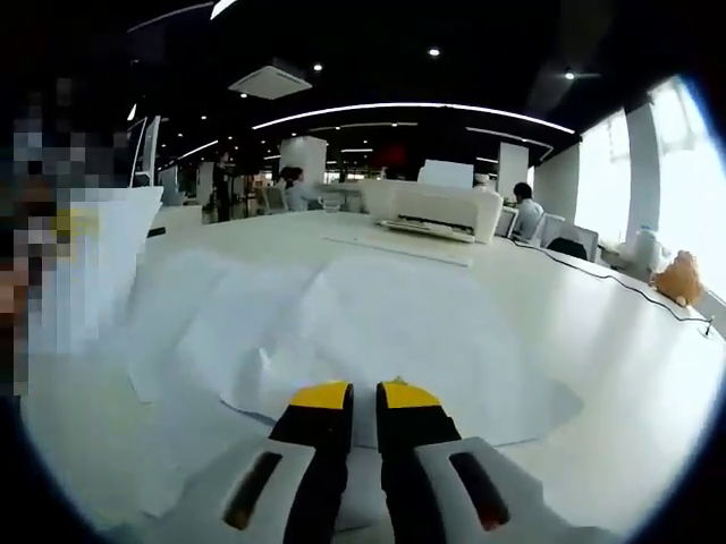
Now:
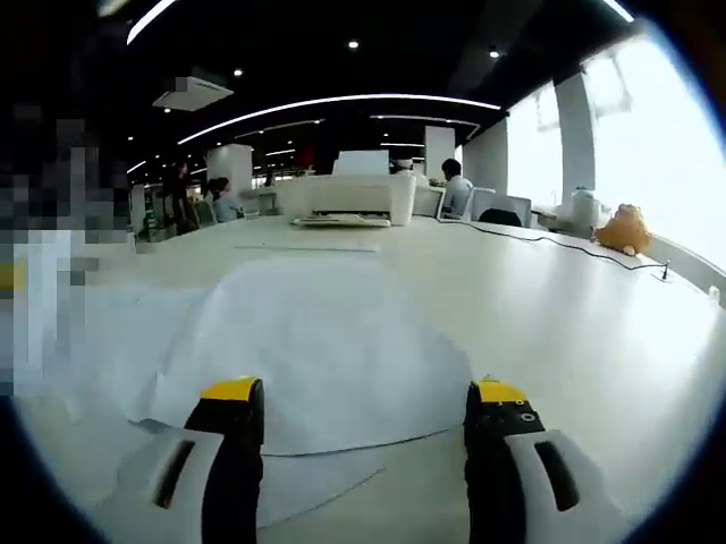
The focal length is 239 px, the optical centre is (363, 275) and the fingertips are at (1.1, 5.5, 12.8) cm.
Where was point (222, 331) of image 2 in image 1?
[326, 321]
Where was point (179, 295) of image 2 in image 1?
[275, 277]
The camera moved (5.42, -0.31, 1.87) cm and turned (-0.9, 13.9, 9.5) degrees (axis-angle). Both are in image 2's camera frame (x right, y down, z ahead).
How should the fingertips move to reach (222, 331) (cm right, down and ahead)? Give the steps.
Match in image 1: (326, 321)
Lens distortion: too large to triangulate
Depth ~ 16.5 cm
Right of the camera ~ -11.3 cm
Down from the camera ~ 4.5 cm
From the fingertips = (right, down, depth) - fingertips = (-11.3, 4.5, 16.5) - (1.1, 5.5, 12.8) = (-12.4, -1.0, 3.7) cm
Between the fingers? no
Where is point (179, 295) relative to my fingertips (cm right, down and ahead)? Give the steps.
Match in image 1: (275, 277)
Lens distortion: too large to triangulate
Depth ~ 22.5 cm
Right of the camera ~ -22.2 cm
Down from the camera ~ 2.4 cm
From the fingertips = (right, down, depth) - fingertips = (-22.2, 2.4, 22.5) - (1.1, 5.5, 12.8) = (-23.3, -3.1, 9.7) cm
Between the fingers? no
